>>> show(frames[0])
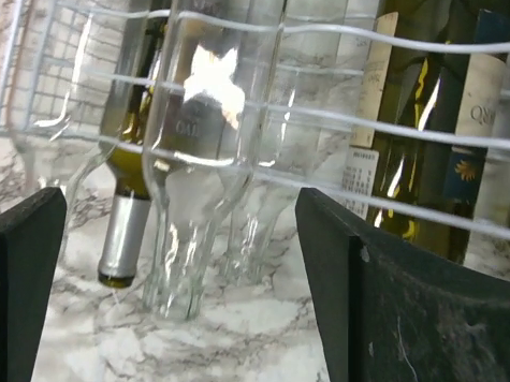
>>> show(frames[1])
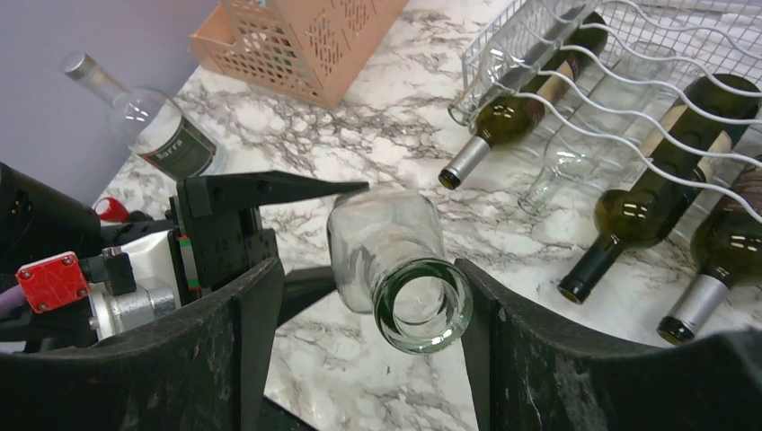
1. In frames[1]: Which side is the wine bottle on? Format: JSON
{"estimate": "right"}
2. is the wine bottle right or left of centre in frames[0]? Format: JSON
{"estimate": "left"}
